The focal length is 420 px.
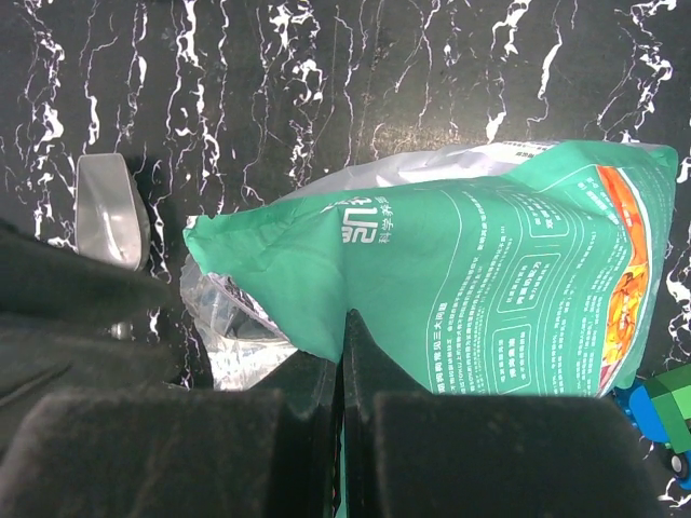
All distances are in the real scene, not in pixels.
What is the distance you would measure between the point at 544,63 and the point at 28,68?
0.547 metres

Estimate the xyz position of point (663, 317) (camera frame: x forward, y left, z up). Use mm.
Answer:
(414, -314, -54)

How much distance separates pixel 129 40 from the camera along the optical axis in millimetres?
445

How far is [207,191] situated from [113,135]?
12.6 centimetres

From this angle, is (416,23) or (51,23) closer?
(416,23)

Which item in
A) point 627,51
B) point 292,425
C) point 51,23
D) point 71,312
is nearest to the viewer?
point 292,425

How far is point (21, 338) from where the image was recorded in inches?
5.29

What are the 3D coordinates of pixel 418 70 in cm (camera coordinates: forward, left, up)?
(40.5, -7.0, 18.5)

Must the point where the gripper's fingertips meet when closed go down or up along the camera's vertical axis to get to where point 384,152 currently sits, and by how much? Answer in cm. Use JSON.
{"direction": "up", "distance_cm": 13.1}

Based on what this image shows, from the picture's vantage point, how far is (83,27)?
45.0 cm

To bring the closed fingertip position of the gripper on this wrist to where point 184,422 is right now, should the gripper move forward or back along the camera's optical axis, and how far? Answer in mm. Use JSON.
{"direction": "back", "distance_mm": 118}

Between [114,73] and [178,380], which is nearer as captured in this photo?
[114,73]

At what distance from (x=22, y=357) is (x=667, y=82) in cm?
49.7

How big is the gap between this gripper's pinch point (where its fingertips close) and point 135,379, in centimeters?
8.0

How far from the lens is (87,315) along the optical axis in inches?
8.46

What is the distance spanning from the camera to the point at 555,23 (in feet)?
1.241

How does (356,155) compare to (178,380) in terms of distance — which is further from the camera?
(178,380)

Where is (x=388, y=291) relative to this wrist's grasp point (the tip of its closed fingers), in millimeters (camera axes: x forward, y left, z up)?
(13, -18, 9)

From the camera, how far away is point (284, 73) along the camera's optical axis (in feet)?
1.397

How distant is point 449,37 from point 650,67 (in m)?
0.180

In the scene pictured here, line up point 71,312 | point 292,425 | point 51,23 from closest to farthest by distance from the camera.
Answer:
point 292,425, point 71,312, point 51,23

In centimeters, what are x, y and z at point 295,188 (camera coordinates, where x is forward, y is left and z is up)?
(44.8, 5.4, 7.9)

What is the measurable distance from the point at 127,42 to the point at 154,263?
0.790 ft

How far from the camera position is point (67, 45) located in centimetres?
45.7

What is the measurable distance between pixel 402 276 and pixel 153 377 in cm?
10.2

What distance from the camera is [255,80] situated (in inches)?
17.00

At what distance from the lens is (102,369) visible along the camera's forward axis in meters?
0.149
